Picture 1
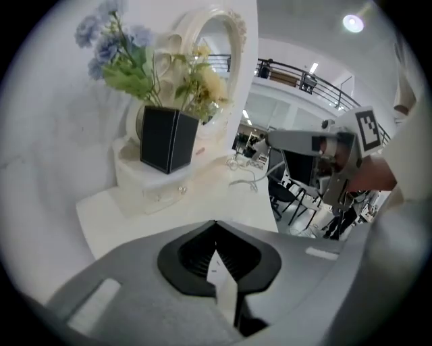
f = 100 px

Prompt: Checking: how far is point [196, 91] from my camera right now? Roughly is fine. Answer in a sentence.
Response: It's about 22 cm away.

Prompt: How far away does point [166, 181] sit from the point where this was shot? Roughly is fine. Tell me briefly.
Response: Maybe 18 cm.

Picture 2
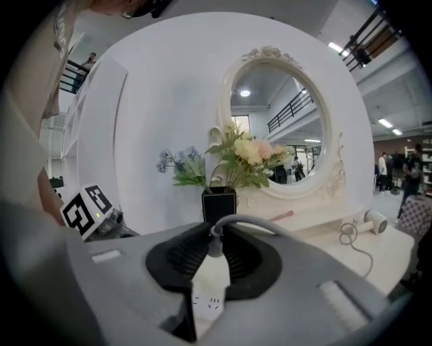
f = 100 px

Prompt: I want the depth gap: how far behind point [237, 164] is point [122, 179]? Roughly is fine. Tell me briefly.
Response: 23 cm, approximately.

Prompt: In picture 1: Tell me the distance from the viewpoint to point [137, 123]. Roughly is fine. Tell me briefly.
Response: Estimated at 19 cm.

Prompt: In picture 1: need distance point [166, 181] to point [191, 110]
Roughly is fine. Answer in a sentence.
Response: I get 20 cm.

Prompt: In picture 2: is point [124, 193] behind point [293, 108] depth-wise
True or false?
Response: False

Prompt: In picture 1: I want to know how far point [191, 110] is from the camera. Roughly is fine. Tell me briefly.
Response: 25 cm, roughly.

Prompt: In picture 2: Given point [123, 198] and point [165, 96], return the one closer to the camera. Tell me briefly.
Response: Point [165, 96].

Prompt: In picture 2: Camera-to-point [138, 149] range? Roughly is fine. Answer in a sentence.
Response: The depth is 48 cm.

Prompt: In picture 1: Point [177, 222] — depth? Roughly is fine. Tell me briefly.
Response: Somewhere near 21 cm.

